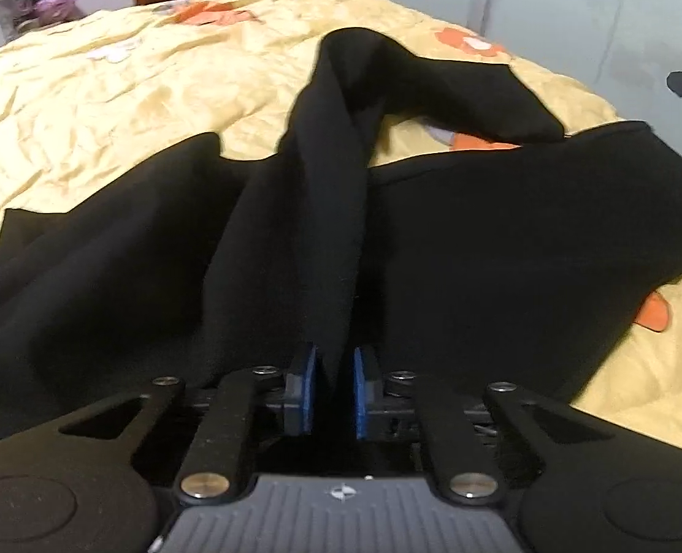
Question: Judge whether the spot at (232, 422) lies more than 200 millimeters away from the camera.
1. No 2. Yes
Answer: 1.

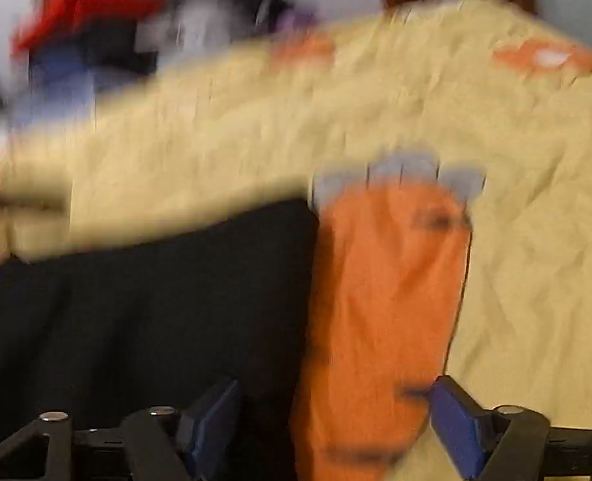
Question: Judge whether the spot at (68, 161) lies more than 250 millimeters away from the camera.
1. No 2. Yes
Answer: 2.

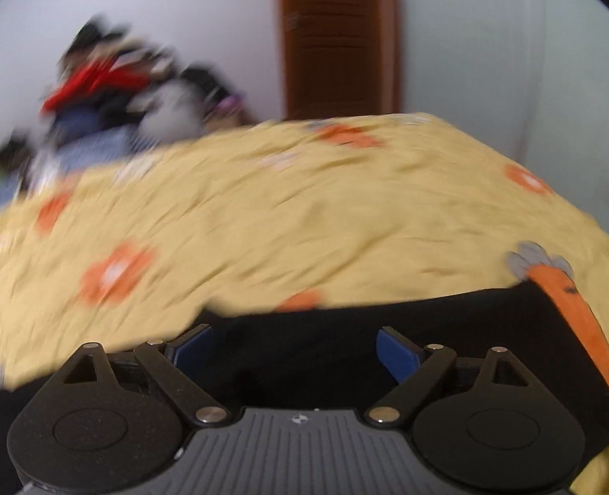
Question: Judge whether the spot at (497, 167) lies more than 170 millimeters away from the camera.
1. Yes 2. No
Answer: 1.

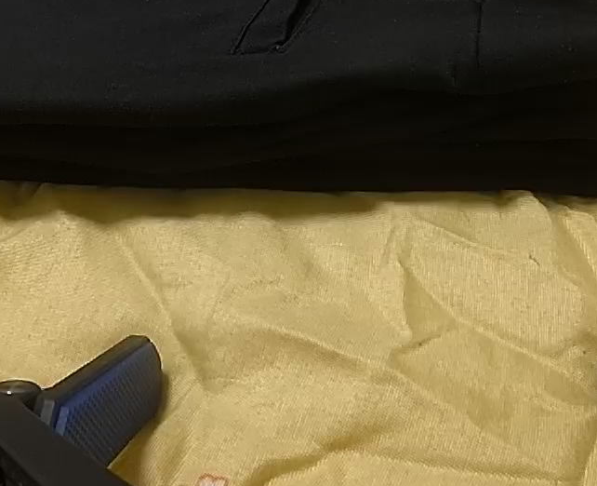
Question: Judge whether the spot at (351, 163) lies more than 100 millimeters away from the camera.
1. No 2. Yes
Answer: 2.

